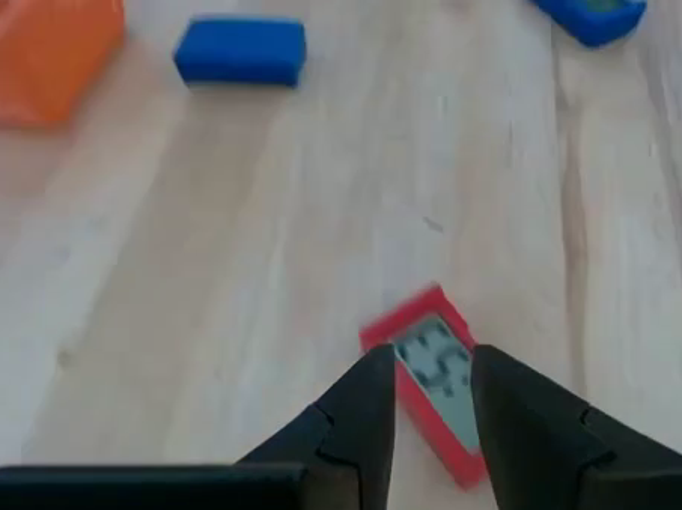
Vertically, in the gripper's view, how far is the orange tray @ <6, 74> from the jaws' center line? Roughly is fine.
7 cm up.

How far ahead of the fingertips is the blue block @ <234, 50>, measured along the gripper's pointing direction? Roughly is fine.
17 cm.

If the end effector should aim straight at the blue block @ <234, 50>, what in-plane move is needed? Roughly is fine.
9 cm left, 8 cm up.

